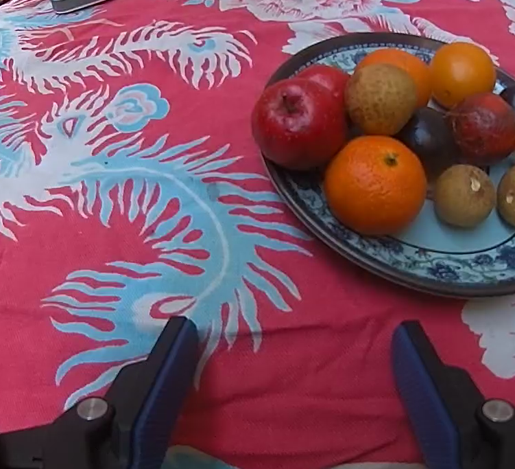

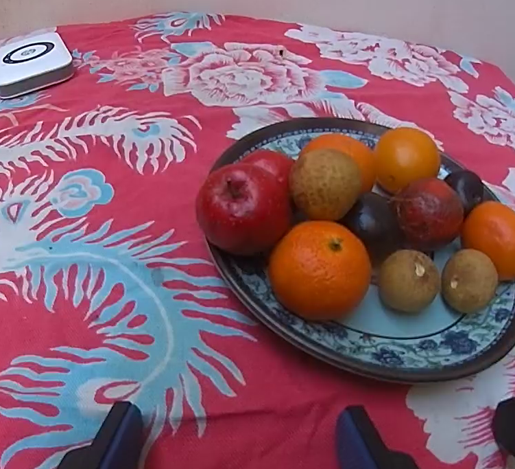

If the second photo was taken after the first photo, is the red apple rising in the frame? no
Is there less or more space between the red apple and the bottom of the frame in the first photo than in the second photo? more
